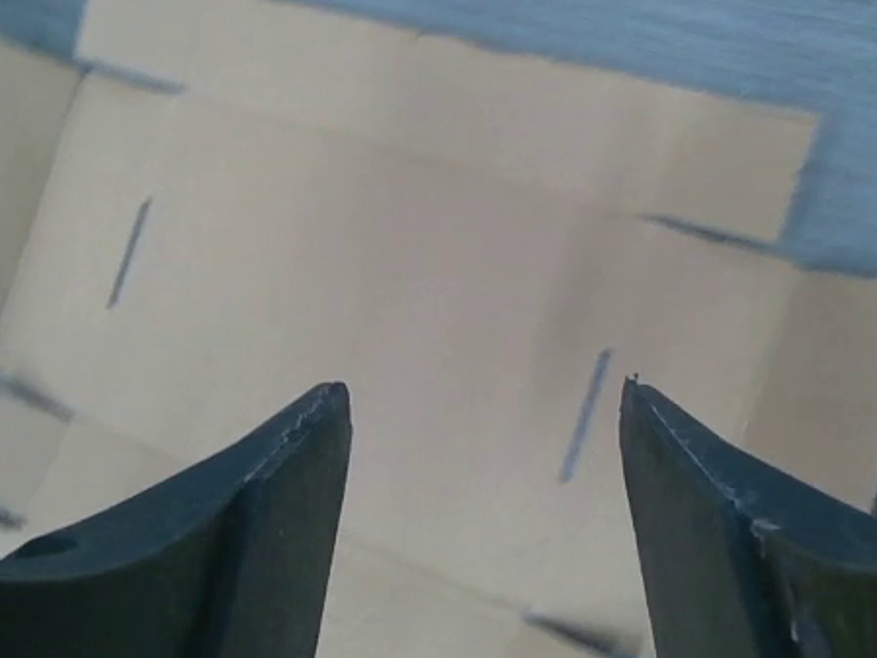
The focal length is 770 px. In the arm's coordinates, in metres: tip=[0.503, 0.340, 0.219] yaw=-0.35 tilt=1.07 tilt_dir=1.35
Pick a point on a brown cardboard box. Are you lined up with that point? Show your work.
Brown cardboard box: at (379, 207)
Going straight down, the gripper lands at: (589, 421)
Gap right in the picture ≈ -0.098 m
Gap up in the picture ≈ 0.104 m
Picture right, in the arm's axes = (cos(yaw), sin(yaw)) = (cos(-0.35), sin(-0.35)) = (0.939, -0.343)
Picture up, in the arm's axes = (-sin(yaw), cos(yaw)) = (0.343, 0.939)
Move = gap right * picture right + gap up * picture up = -0.098 * (0.939, -0.343) + 0.104 * (0.343, 0.939) = (-0.056, 0.131) m
Goal = tip + move = (0.503, 0.340) + (-0.056, 0.131) = (0.447, 0.471) m
Length of the move = sqrt((-0.056)^2 + 0.131^2) = 0.142 m
Lined up (within 0.02 m)? 0.142 >= 0.02, so no
